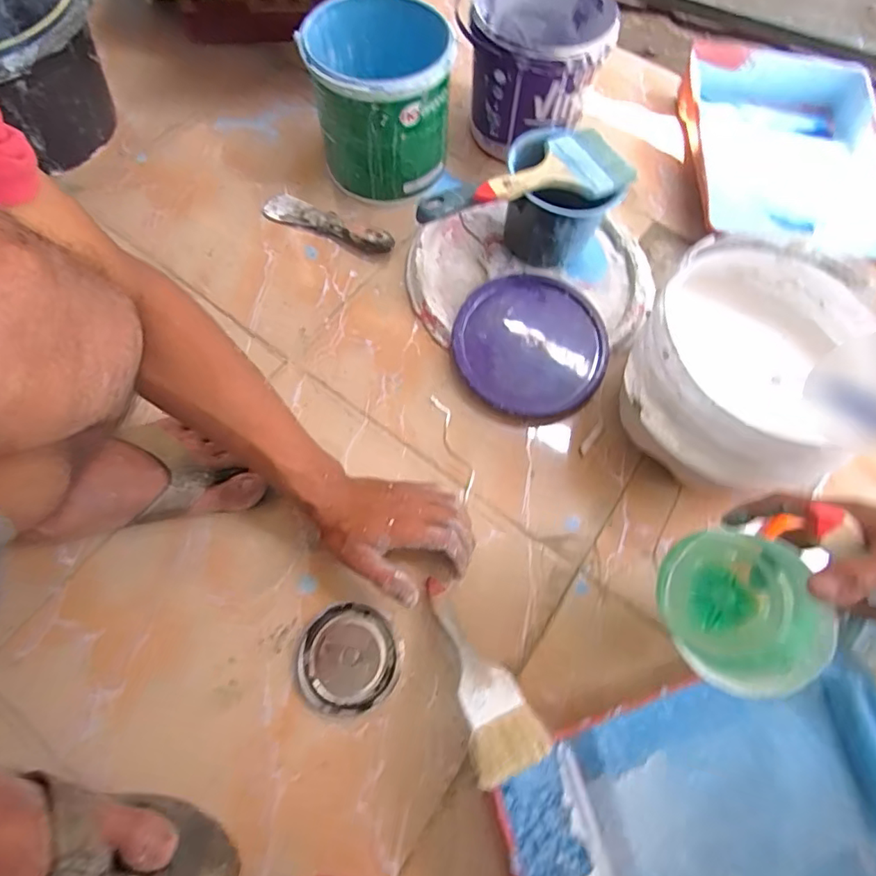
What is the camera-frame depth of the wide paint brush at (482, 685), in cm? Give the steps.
Edge pixels: (433, 580), (495, 790)
Actual size across the line of sight ≈ 18.9 cm
Size in pixels = √((495 − 433)² + (790 − 580)²) = 219 px
Focal length ≈ 550 px
Distance = focal length × actual size / size in pixels = 550 × 18.9 / 219 = 47.5 cm
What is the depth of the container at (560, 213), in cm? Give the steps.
Edge pixels: (560, 128), (560, 270)
Actual size across the line of sight ≈ 17.8 cm
Size in pixels = 270 − 128 = 142 px
Distance = focal length × actual size / size in pixels = 550 × 17.8 / 142 = 68.9 cm
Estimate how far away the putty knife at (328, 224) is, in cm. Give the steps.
Edge pixels: (265, 203), (393, 247)
Actual size across the line of sight ≈ 18.1 cm
Size in pixels = √((393 − 265)² + (247 − 203)²) = 135 px
Distance = focal length × actual size / size in pixels = 550 × 18.1 / 135 = 73.7 cm
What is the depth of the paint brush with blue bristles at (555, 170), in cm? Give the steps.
Edge pixels: (420, 200), (634, 174)
Actual size across the line of sight ≈ 24.2 cm
Size in pixels = √((634 − 420)² + (200 − 174)²) = 216 px
Distance = focal length × actual size / size in pixels = 550 × 24.2 / 216 = 61.6 cm
